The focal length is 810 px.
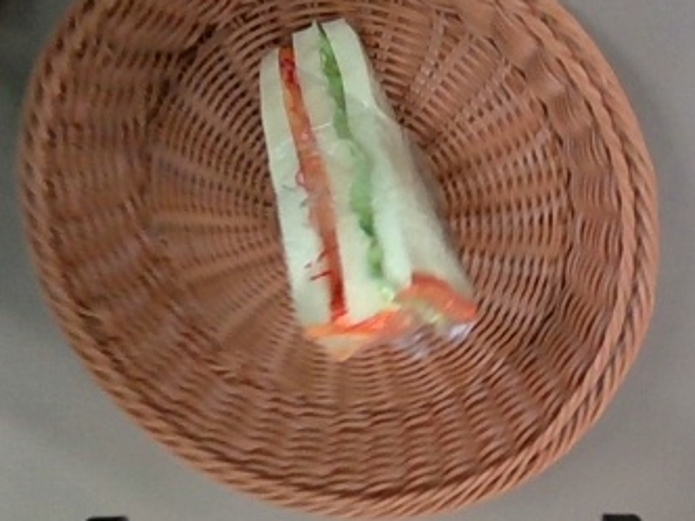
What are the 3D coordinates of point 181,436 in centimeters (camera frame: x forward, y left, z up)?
(42.8, 8.2, -8.8)

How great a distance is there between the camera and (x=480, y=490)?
0.39 m

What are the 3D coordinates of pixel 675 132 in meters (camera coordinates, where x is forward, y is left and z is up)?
(0.354, -0.150, 0.059)

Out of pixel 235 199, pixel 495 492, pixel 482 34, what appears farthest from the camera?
pixel 235 199

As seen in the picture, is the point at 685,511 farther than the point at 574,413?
Yes

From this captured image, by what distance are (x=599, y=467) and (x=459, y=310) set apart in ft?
0.50

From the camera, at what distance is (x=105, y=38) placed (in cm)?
37.2

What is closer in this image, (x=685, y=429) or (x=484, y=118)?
(x=484, y=118)

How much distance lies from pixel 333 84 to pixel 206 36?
3.45 inches

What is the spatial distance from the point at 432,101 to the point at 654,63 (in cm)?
10.2

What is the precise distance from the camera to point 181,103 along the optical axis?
1.344ft

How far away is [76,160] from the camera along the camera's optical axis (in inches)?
15.90

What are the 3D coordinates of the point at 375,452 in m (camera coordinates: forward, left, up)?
(0.426, -0.016, -0.100)

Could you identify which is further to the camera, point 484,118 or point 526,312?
point 526,312

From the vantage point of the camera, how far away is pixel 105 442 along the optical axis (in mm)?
521

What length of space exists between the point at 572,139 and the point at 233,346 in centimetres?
21.4

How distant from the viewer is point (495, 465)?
0.38 meters

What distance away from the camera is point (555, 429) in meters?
0.36

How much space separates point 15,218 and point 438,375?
24.9cm

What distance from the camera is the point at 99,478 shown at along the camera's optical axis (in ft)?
1.75

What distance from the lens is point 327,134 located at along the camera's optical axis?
327mm

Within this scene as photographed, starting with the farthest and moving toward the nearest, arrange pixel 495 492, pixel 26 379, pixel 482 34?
pixel 26 379
pixel 495 492
pixel 482 34

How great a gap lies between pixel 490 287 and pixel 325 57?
13.3cm
